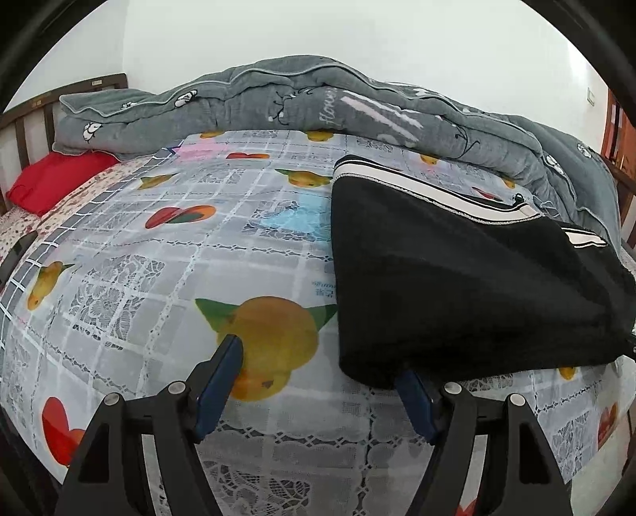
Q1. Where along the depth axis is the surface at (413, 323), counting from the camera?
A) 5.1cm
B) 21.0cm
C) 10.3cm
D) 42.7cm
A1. C) 10.3cm

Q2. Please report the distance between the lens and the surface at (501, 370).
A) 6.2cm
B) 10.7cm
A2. B) 10.7cm

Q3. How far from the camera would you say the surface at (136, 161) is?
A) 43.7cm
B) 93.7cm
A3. A) 43.7cm

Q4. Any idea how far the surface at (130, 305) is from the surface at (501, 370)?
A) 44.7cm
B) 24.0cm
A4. B) 24.0cm

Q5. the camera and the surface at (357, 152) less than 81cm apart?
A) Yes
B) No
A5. A) Yes

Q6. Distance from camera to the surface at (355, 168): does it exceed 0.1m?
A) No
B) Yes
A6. B) Yes

